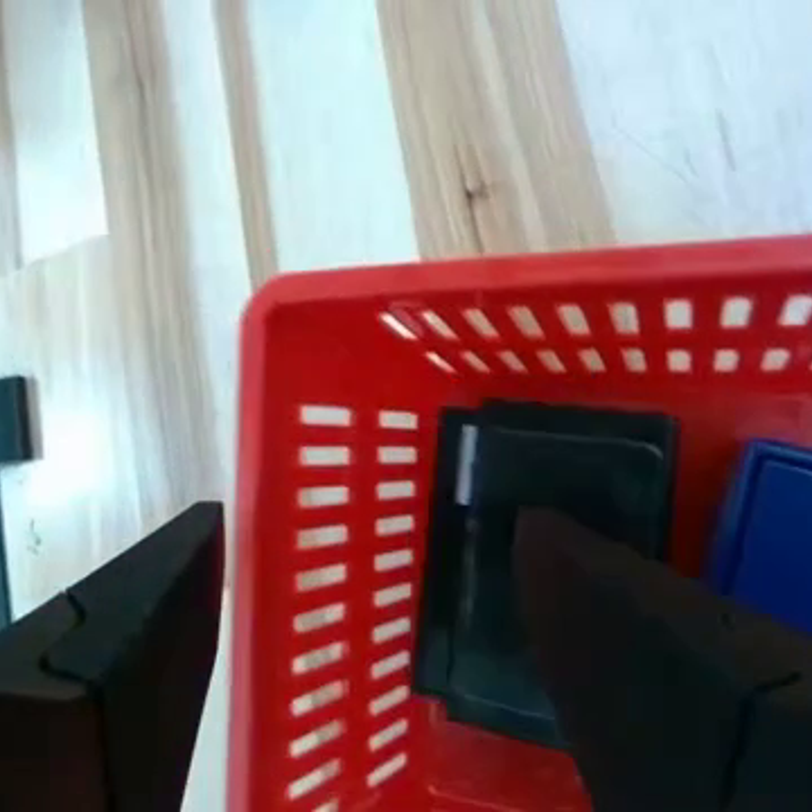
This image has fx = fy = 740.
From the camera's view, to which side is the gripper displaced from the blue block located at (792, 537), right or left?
left

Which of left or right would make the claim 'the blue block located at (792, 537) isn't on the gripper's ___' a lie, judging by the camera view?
right

